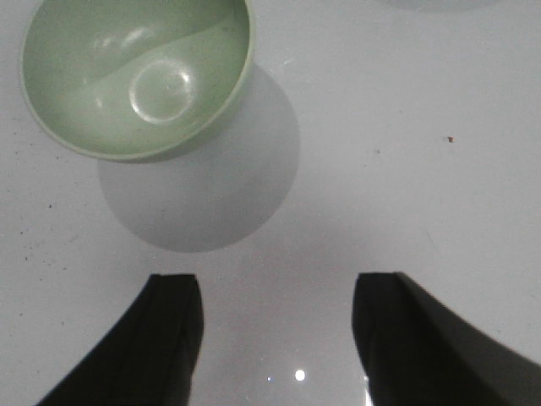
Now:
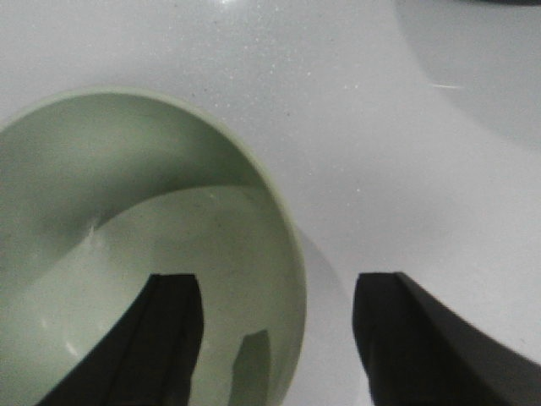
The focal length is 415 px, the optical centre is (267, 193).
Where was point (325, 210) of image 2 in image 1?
[275, 57]
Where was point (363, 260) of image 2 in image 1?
[301, 86]
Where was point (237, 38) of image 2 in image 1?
out of view
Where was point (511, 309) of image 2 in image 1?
[396, 107]
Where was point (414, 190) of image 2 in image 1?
[331, 42]
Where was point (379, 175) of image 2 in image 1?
[309, 35]
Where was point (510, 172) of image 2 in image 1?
[389, 28]
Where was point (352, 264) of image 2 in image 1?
[293, 89]
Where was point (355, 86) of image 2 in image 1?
out of view
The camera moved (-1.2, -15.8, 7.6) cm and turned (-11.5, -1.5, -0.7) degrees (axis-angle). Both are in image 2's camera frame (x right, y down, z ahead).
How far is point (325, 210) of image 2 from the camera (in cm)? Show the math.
Match in image 1: (275, 57)
Lens distortion: small
With the camera's turn undone = (275, 57) rotated by (11.5, 1.5, 0.7) degrees = (290, -43)
Disparity in y = -43 - 210 = -253 px
Pixels from centre = -43 - 193 = -236 px
Depth = (focal length * move down - pixels from centre * move ahead) / disparity = (415 * (-15.8) - (-236) * 7.6) / (-253) = (-6557 - (-1793.6)) / (-253) = -4763.4 / (-253) = 18.8 cm
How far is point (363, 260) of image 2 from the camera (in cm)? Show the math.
Match in image 1: (301, 86)
Lens distortion: small
With the camera's turn undone = (301, 86) rotated by (11.5, 1.5, 0.7) degrees = (317, -9)
Disparity in y = -9 - 260 = -269 px
Pixels from centre = -9 - 193 = -202 px
Depth = (focal length * move down - pixels from centre * move ahead) / disparity = (415 * (-15.8) - (-202) * 7.6) / (-269) = (-6557 - (-1535.2)) / (-269) = -5021.8 / (-269) = 18.7 cm
